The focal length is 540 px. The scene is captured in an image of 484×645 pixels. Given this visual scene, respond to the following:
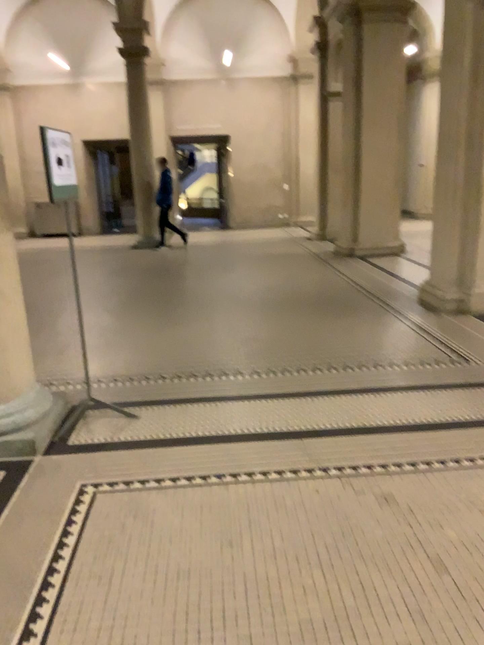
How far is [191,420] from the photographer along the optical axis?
3572 millimetres

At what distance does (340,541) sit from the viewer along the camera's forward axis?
2322 mm

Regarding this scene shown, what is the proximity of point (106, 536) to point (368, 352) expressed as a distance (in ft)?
9.82

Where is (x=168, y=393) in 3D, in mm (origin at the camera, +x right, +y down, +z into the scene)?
(-541, 583, 4047)

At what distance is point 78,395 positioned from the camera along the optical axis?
3.99 m

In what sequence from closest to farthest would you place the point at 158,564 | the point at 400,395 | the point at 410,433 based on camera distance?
1. the point at 158,564
2. the point at 410,433
3. the point at 400,395

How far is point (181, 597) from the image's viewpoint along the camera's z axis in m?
2.04

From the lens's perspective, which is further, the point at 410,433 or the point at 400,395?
the point at 400,395

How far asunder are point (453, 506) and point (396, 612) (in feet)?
2.53

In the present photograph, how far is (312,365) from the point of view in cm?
453

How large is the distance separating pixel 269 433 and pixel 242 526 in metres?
0.95

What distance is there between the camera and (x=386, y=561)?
7.19ft

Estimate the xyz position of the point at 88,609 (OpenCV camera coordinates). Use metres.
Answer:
(-0.57, 1.09, 2.00)

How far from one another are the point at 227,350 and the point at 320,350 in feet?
2.78

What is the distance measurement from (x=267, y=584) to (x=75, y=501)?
1.11m

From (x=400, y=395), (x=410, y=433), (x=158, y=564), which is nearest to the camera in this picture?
(x=158, y=564)

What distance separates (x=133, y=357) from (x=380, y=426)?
2314 mm

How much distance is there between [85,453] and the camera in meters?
3.14

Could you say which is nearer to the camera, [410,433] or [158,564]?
[158,564]

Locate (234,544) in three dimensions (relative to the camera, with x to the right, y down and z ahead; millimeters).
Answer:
(-28, 989, 2330)

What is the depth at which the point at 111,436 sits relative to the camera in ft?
11.0

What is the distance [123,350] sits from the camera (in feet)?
16.3
